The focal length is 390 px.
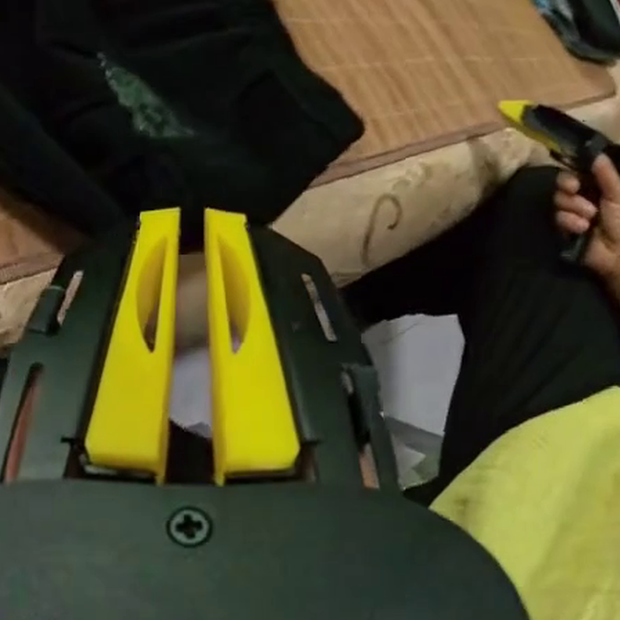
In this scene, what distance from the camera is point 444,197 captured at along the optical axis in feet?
1.88

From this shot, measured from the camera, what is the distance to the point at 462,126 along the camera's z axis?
0.60m

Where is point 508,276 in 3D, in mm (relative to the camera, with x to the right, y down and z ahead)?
(304, -38, 576)

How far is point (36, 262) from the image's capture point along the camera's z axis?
0.933 feet

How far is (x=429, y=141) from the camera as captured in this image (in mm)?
546

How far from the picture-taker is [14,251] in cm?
27.5

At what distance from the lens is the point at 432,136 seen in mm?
552

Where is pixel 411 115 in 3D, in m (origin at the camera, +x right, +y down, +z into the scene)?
(0.166, -0.276, 0.540)

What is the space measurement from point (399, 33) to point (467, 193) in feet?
0.97

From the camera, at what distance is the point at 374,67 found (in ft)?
1.72

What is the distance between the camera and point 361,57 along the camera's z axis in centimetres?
51.4

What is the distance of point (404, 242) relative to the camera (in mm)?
554

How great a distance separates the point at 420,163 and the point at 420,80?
0.561 feet

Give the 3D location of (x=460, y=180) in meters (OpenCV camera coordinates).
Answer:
(0.244, -0.187, 0.586)
